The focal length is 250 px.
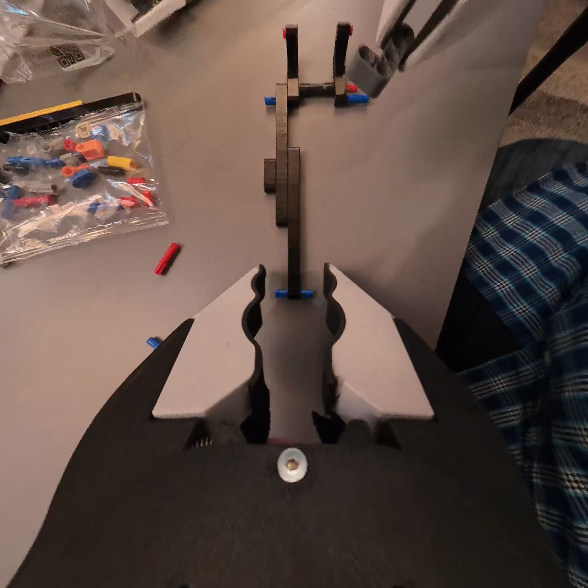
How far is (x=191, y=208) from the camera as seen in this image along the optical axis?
0.169m

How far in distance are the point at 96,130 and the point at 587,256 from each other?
357 millimetres

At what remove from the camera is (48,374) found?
0.156m

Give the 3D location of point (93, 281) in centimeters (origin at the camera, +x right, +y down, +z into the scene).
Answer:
(-13.3, -0.8, 16.4)

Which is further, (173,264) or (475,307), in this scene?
(475,307)

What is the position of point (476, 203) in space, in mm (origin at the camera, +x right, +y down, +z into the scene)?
(122, -61, 165)

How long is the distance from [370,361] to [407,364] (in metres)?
0.011

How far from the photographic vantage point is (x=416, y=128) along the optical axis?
173 millimetres

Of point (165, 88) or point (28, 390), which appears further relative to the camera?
point (165, 88)

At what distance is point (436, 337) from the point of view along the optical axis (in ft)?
0.509

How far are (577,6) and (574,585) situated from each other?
187.6 cm

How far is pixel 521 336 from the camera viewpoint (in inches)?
7.03

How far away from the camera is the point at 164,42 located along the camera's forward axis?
0.607 feet

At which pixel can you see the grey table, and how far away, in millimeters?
(382, 190), 168 millimeters

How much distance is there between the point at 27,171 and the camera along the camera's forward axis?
0.563 feet

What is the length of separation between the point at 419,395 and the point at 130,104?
0.805 ft

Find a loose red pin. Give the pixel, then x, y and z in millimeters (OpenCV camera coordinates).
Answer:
[167,258], at (-82, -23, 160)

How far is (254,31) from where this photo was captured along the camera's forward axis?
185 mm

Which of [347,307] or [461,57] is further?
[461,57]
